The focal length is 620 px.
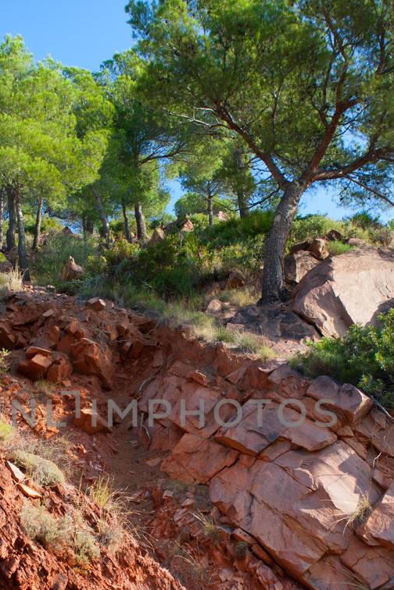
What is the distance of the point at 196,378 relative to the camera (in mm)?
9794

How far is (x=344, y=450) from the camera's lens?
26.9ft

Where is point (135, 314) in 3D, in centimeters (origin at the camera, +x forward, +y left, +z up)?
(1178, 117, -41)

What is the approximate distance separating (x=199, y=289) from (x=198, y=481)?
18.6 feet

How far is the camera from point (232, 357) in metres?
9.89

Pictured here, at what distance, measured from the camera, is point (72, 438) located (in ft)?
29.8

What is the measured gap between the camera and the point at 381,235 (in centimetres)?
1359

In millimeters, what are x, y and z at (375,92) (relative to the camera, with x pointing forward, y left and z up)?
(13010, -3345, 3715)

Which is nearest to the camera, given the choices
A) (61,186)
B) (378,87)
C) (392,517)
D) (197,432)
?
(392,517)

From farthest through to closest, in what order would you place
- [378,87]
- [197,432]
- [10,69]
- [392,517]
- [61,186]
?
[10,69] > [61,186] > [378,87] > [197,432] > [392,517]

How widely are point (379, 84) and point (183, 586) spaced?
33.8 feet

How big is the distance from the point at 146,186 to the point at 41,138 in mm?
4258

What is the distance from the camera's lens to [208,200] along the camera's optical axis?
2137 centimetres

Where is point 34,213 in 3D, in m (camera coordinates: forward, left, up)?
(25.13, 6.43, 3.09)

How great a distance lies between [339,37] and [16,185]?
26.6ft

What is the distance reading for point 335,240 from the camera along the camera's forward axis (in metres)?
13.9

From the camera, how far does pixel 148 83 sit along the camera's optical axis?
14.2 metres

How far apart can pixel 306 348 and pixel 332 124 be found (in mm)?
5456

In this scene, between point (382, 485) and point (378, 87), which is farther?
point (378, 87)

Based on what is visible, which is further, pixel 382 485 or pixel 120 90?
pixel 120 90

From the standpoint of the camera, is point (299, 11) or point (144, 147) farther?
point (144, 147)

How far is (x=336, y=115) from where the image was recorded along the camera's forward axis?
44.3 ft

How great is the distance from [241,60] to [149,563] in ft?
34.8
